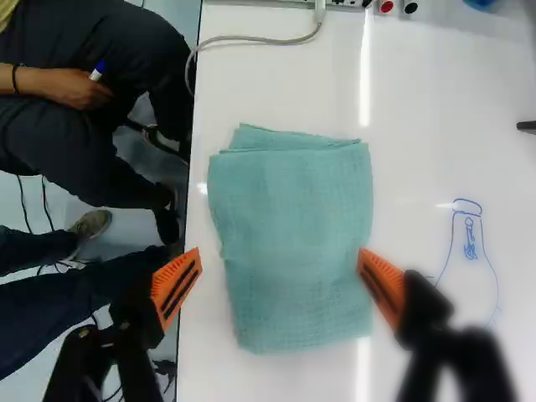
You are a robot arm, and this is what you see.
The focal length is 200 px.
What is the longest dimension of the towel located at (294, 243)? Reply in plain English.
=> It comes to about 243 mm.
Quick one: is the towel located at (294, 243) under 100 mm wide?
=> No.
